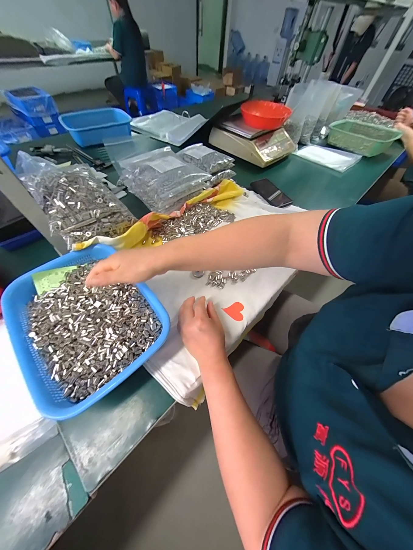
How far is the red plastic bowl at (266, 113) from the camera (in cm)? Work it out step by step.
Opposite edges: (240, 108), (291, 113)
Physical size ≈ 22.6 cm
Size in the image = √((291 − 240)² + (113 − 108)²) = 51 px
Focal length ≈ 180 px
Depth = focal length × physical size / size in the image = 180 × 22.6 / 51 = 79.8 cm
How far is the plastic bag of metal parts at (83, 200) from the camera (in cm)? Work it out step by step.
Opposite edges: (19, 151), (90, 238)
Physical size ≈ 27.4 cm
Size in the image = √((90 − 19)² + (238 − 151)²) = 112 px
Depth = focal length × physical size / size in the image = 180 × 27.4 / 112 = 44.0 cm
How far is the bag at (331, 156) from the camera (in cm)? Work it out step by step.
Opposite edges: (295, 151), (353, 165)
Physical size ≈ 29.2 cm
Size in the image = √((353 − 295)² + (165 − 151)²) = 60 px
Depth = focal length × physical size / size in the image = 180 × 29.2 / 60 = 87.6 cm
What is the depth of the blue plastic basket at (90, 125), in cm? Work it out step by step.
Opposite edges: (63, 127), (131, 117)
Physical size ≈ 32.9 cm
Size in the image = √((131 − 63)² + (127 − 117)²) = 69 px
Depth = focal length × physical size / size in the image = 180 × 32.9 / 69 = 85.8 cm
